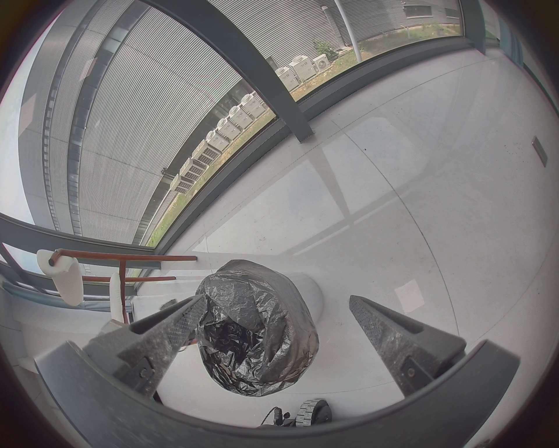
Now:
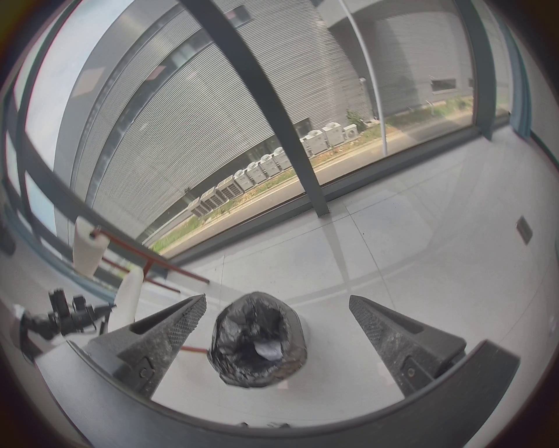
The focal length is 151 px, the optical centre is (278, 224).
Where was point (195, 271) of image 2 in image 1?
[181, 250]
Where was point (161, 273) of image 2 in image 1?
[155, 266]
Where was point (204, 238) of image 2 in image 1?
[178, 211]
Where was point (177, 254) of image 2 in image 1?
[161, 239]
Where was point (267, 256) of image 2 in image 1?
[249, 208]
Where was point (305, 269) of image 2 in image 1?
[298, 212]
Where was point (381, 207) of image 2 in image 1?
[381, 114]
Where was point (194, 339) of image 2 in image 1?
hidden
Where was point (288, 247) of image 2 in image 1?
[271, 190]
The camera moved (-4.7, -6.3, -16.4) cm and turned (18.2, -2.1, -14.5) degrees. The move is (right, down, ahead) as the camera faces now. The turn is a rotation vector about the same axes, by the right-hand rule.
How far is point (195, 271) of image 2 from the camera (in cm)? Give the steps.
Same point in image 1: (181, 250)
Lens distortion: too large to triangulate
Depth by eye ≈ 100.2 cm
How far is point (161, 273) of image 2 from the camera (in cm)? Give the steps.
Same point in image 1: (155, 266)
Lens distortion: too large to triangulate
Depth by eye ≈ 111.2 cm
